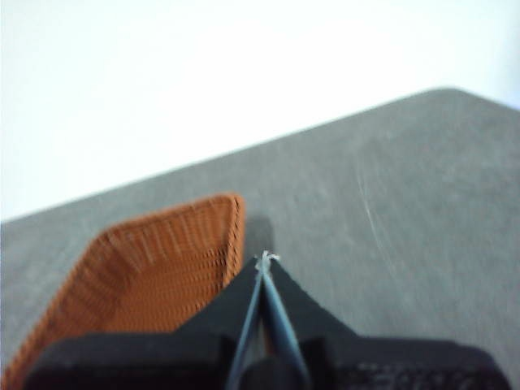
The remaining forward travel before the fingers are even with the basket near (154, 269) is 11 in.
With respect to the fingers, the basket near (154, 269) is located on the left.
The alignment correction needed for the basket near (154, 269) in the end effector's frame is 5 in to the left and 7 in down.
